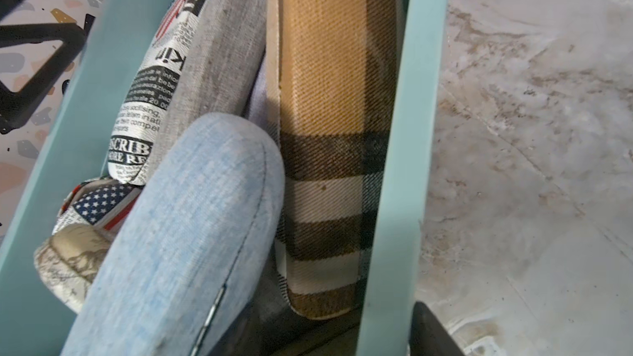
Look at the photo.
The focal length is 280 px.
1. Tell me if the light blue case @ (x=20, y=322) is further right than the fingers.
no
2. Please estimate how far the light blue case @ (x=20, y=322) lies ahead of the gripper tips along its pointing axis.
About 42 mm along the axis.
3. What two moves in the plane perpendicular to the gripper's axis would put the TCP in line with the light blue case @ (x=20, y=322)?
It's 184 mm to the left and 64 mm down in the gripper's frame.
